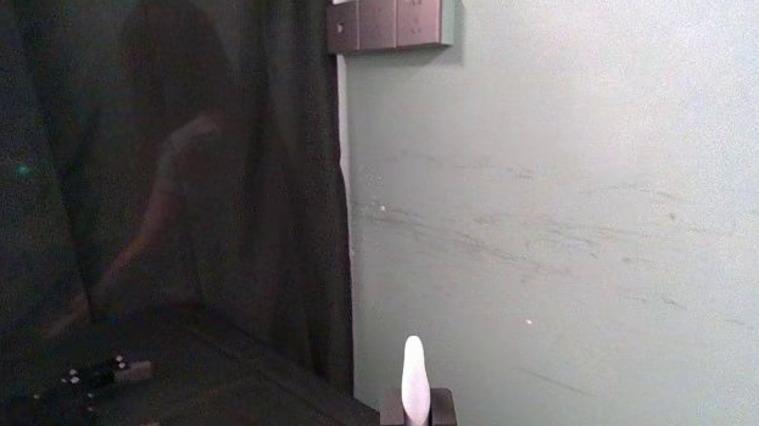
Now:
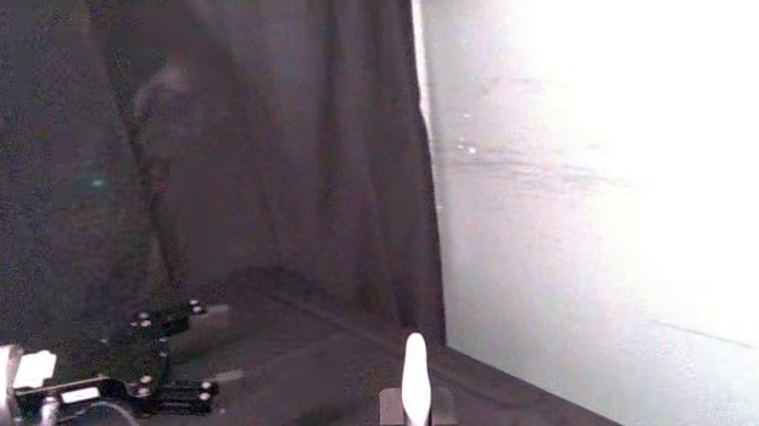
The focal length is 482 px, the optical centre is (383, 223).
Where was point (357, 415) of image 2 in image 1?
out of view
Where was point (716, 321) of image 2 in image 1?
[564, 371]
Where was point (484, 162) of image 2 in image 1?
[392, 220]
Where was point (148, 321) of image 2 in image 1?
[76, 378]
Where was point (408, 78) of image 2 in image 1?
[330, 139]
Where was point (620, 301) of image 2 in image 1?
[496, 349]
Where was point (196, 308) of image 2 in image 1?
[121, 364]
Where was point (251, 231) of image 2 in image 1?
[174, 270]
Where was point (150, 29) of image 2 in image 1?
[88, 83]
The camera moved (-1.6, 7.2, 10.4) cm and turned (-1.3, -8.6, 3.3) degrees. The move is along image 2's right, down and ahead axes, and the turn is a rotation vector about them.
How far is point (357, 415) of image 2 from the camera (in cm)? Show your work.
In image 1: out of view, so can't triangulate
Depth ≈ 45.7 cm
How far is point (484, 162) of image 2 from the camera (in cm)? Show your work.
In image 1: (392, 220)
Lens distortion: small
Without the rotation = (392, 220) rotated by (1.3, 8.6, -3.3) degrees = (465, 206)
Parallax in y = 206 − 162 = 44 px
Pixels from centre = 206 − 223 = -17 px
Depth = (focal length × move down − pixels from centre × move ahead) / parallax = (482 × 7.2 − (-17) × 10.4) / 44 = (3470.4 − (-176.8)) / 44 = 3647.2 / 44 = 82.9 cm
